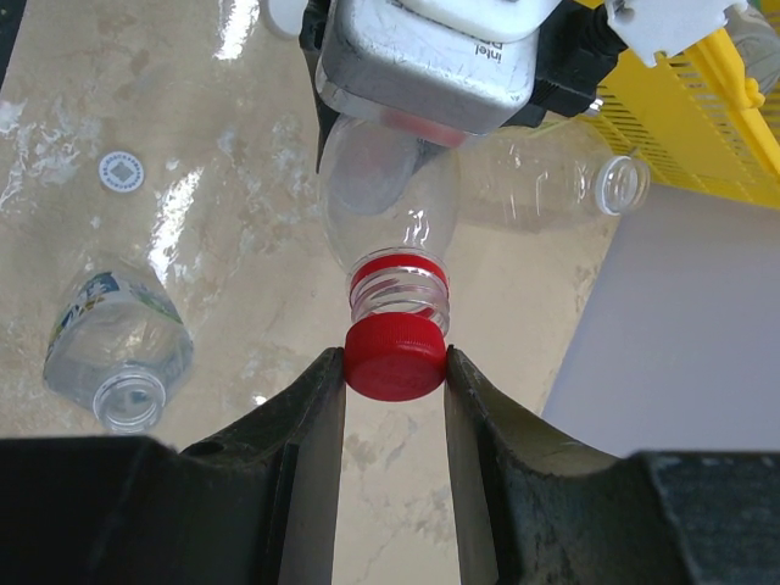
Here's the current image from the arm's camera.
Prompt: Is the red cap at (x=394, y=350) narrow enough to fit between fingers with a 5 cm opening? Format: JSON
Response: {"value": true}

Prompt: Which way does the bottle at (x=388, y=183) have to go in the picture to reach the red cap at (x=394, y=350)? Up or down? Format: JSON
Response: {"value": "down"}

